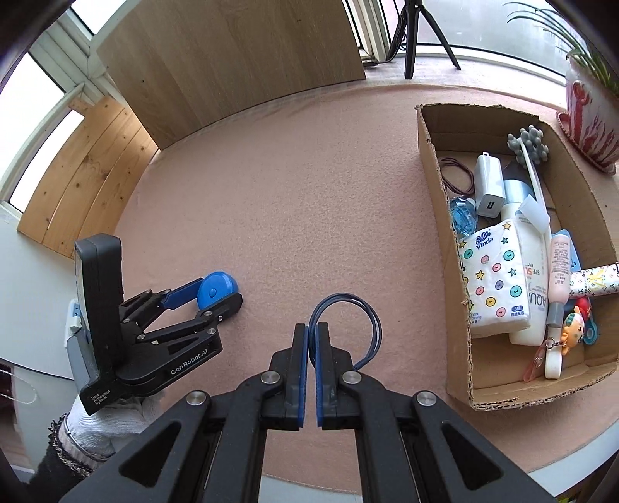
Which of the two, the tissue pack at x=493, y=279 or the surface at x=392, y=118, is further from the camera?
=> The surface at x=392, y=118 lies farther out.
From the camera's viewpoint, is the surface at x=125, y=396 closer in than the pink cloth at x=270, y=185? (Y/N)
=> Y
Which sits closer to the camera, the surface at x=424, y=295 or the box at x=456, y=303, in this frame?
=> The closer one is the box at x=456, y=303.
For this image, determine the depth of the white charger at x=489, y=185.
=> 5.8 inches.
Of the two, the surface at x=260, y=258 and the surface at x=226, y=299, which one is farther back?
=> The surface at x=260, y=258 is further away.
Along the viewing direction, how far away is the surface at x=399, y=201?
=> 8.5 inches from the camera.
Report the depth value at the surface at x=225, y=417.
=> About 2.5 inches from the camera.
